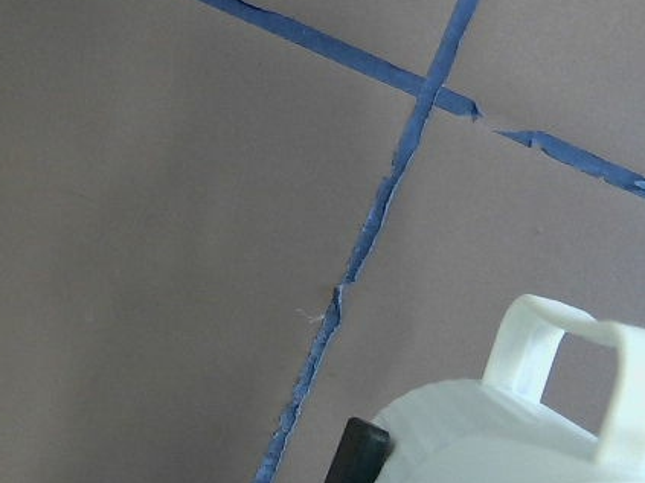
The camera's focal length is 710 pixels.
Pixel x=220, y=111 appears at a camera distance of 0.350 m.
From the viewpoint, pixel x=307, y=15 is farther than pixel x=616, y=404 by approximately 0.198 m.
Measured from the camera, pixel x=272, y=307 is 0.357 m away.
distance from pixel x=412, y=427 to pixel x=220, y=111 is roughly 0.211 m
Seen from the camera, pixel x=412, y=427 lies at a depth of 0.188 m.
The distance separating pixel x=616, y=404 and pixel x=307, y=15 is roughly 0.256 m.
The actual distance between pixel x=171, y=261 and pixel x=272, y=307 is close to 0.055 m.
